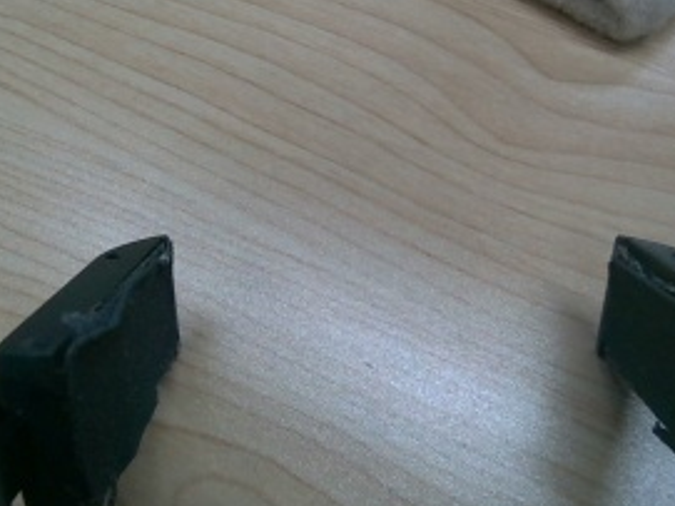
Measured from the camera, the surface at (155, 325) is 3.3 in away.
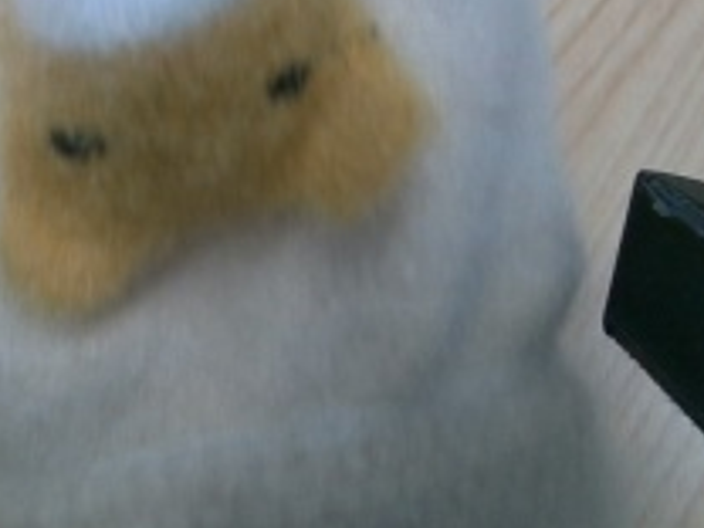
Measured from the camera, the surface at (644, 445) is 4.5 in away.
